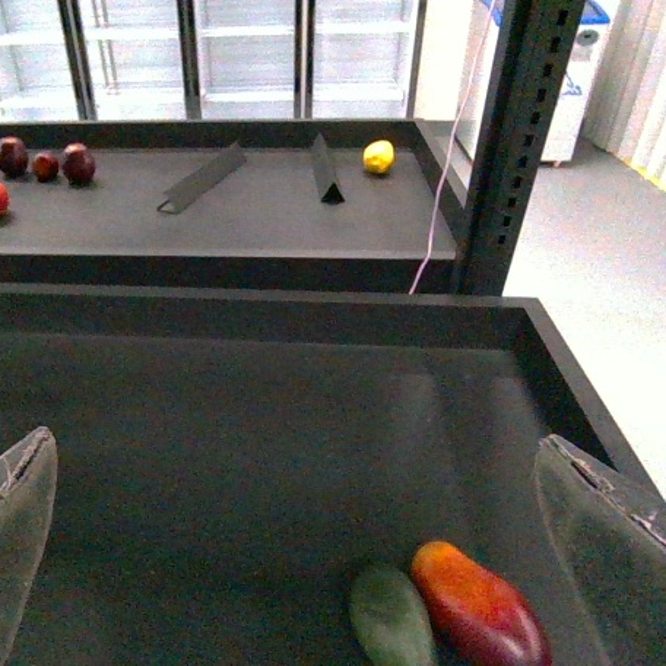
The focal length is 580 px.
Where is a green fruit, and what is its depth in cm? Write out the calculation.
Location: (390, 622)
Edges: (355, 632), (424, 609)
Size in the image = sqrt((424 - 355)^2 + (632 - 609)^2) = 73 px
Real size ≈ 5.6 cm
Distance from the camera = focal length * real size / size in the image = 580 * 5.6 / 73 = 44.5 cm
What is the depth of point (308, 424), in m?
0.678
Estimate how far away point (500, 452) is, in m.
0.637
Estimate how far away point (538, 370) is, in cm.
70.3
